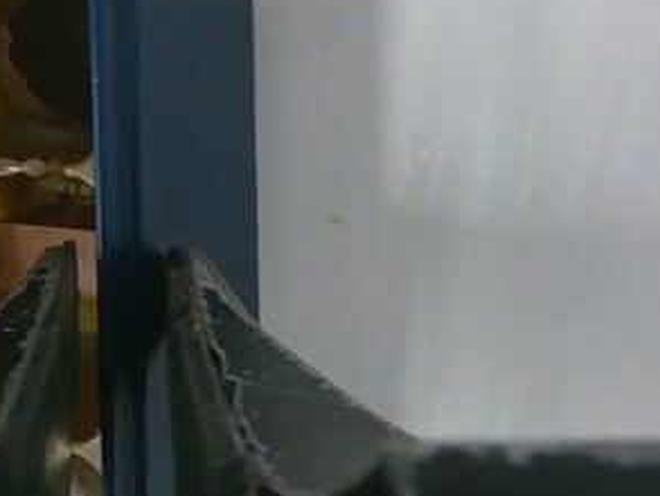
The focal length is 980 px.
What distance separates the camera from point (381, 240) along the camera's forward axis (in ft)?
0.600

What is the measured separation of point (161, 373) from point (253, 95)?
0.063 meters

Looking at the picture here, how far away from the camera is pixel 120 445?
0.135m

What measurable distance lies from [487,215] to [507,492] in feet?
0.473

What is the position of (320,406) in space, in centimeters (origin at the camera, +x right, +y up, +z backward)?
(-0.1, -1.4, -8.7)

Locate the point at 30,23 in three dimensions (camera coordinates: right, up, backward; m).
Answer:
(-0.056, 0.042, -0.174)

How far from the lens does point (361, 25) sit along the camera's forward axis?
0.178 metres

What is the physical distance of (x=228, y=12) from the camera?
0.168 meters

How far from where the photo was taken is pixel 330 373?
0.619 feet

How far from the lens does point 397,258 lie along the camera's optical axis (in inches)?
7.18

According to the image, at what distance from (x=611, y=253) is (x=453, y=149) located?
3.0 centimetres

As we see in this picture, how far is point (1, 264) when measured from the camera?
17.7 centimetres

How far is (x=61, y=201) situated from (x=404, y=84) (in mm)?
66

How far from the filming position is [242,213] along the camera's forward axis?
177 millimetres

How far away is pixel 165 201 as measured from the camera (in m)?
0.143

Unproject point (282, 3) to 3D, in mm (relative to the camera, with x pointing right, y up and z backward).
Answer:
(-9, 46, -181)

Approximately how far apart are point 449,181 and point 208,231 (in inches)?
1.77

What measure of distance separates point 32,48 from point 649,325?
4.61 inches
